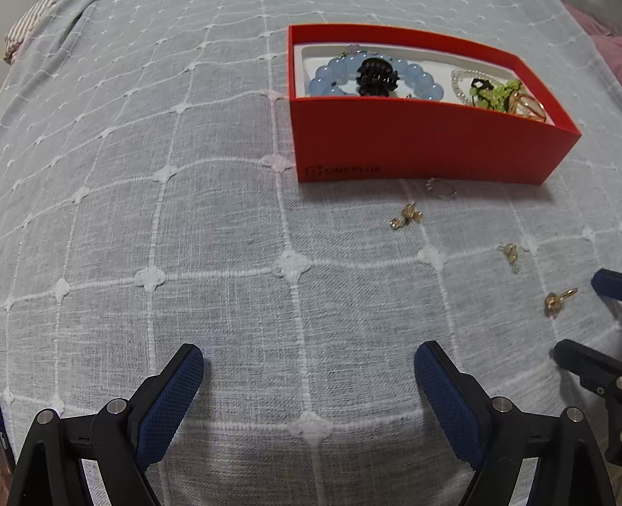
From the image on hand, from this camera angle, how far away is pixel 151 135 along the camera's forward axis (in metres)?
0.173

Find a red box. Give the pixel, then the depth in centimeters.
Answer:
(420,143), 12.8 centimeters

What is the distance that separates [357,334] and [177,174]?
0.450 feet

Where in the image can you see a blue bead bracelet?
[420,79]

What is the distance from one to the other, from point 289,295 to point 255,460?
0.247 feet

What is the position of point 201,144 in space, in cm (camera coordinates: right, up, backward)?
(-7.2, 7.6, -16.4)

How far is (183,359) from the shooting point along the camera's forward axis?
9.6cm

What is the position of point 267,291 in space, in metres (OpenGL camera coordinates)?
(-0.020, -0.013, -0.126)

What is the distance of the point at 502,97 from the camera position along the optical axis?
13.1 cm

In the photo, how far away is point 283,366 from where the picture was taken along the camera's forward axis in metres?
0.113

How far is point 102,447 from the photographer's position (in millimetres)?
47

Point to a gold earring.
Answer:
[558,301]

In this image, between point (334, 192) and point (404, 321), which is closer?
point (404, 321)

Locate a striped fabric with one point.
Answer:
(23,35)

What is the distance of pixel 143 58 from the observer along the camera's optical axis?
24.8cm

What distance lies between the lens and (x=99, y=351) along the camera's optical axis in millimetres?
113

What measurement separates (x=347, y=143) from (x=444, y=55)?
12.0cm

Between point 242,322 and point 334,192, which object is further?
point 334,192

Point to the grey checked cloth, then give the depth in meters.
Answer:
[194,233], 0.138 meters

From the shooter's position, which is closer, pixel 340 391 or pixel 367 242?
pixel 340 391

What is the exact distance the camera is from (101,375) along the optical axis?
10.8 cm

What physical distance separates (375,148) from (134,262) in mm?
140
